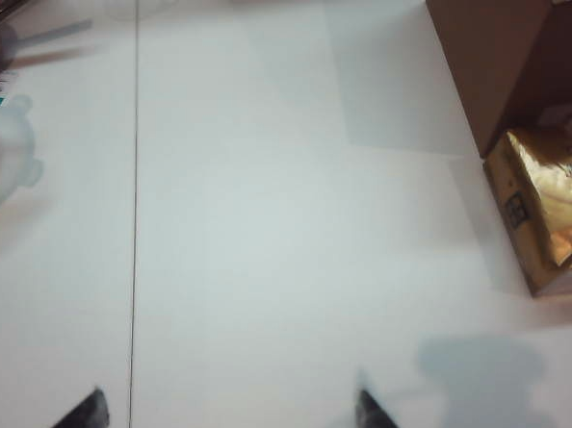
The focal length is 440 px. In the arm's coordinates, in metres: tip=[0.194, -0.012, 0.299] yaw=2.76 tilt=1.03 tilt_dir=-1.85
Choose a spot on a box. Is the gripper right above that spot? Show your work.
Box: at (507, 47)
Where the gripper would land: below the image
Error right in the image ≈ 0.168 m
Error up in the image ≈ 0.293 m
Image right, in the arm's axes = (cos(yaw), sin(yaw)) = (cos(2.76), sin(2.76)) = (-0.928, 0.372)
Image up, in the arm's axes = (-sin(yaw), cos(yaw)) = (-0.372, -0.928)
Move = error right · image right + error up · image up = 0.168 · (-0.928, 0.372) + 0.293 · (-0.372, -0.928) = (-0.265, -0.209) m
Goal = tip + move = (0.194, -0.012) + (-0.265, -0.209) = (-0.071, -0.221) m
Length of the move = √((-0.265)² + (-0.209)²) = 0.337 m
Lined up (within 0.02 m)? 0.337 ≥ 0.02, so no
